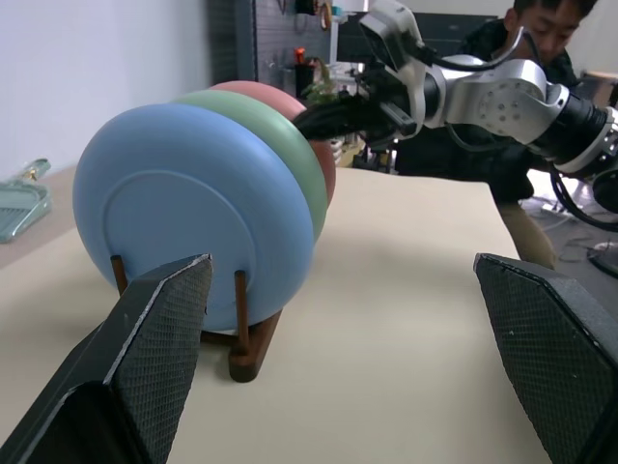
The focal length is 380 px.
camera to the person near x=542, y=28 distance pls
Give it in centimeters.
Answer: Somewhere near 88.2 centimeters.
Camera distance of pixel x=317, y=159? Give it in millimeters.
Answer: Roughly 334 millimeters.
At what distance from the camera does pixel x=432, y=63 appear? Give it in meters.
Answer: It's 0.318 meters away.
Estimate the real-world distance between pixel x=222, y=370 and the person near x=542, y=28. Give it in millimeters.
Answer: approx 1046 millimeters
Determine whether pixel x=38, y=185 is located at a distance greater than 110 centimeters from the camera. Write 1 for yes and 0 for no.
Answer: 0
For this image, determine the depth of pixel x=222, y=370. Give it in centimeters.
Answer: It's roughly 30.2 centimeters from the lens.
